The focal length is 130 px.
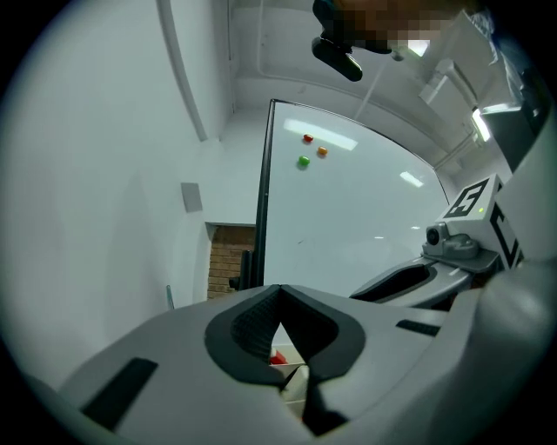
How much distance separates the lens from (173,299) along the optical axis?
0.656 metres

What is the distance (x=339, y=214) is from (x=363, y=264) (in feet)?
0.403

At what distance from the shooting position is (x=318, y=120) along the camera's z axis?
1.307ft

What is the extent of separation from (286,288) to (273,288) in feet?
0.035

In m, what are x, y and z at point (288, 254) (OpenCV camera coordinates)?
(0.017, 0.058, 0.233)

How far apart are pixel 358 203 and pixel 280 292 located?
29.5cm

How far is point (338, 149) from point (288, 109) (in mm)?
244

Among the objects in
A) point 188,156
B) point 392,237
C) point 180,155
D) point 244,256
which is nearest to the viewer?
point 244,256

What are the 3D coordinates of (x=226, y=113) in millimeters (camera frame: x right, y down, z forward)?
(-619, -1292, 1229)

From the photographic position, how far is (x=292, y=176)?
29.1 cm

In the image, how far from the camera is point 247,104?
140.9 cm

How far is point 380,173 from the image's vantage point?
1.180 feet

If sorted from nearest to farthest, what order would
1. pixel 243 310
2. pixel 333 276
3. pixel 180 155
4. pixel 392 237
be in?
1. pixel 243 310
2. pixel 333 276
3. pixel 392 237
4. pixel 180 155

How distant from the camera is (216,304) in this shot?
6.4 centimetres

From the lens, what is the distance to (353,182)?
0.319 metres

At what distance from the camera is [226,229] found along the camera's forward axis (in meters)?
1.081

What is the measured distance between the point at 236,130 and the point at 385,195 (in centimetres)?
158.0

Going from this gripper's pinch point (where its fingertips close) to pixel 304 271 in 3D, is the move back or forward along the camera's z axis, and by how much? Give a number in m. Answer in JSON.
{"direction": "forward", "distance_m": 0.117}

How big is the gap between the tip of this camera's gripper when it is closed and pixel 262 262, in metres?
0.116

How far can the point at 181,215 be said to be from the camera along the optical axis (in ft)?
2.731

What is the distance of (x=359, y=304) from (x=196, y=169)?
115.0 cm

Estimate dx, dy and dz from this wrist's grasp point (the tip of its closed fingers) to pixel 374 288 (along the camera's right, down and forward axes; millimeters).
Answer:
(94, 17, 4)

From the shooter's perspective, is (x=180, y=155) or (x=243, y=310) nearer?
(x=243, y=310)

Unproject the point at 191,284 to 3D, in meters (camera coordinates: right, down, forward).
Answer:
(-0.595, 0.421, 0.743)

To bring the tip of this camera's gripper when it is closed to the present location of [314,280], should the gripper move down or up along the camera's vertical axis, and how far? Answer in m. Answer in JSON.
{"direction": "down", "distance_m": 0.053}

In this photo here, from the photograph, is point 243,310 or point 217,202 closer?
point 243,310

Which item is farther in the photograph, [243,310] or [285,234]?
[285,234]
